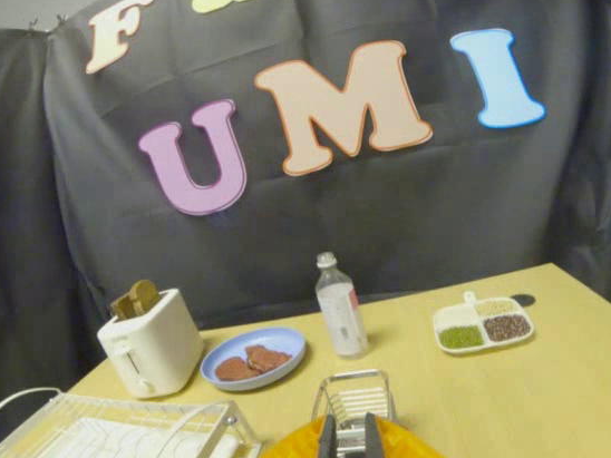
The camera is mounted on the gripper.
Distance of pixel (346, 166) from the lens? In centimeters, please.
87 centimeters
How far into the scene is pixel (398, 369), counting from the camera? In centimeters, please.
52 centimeters
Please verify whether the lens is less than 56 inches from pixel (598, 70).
yes
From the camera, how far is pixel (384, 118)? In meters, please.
0.83 meters
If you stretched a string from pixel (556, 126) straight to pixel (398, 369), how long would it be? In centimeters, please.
76 centimeters
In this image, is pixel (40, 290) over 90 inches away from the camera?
no
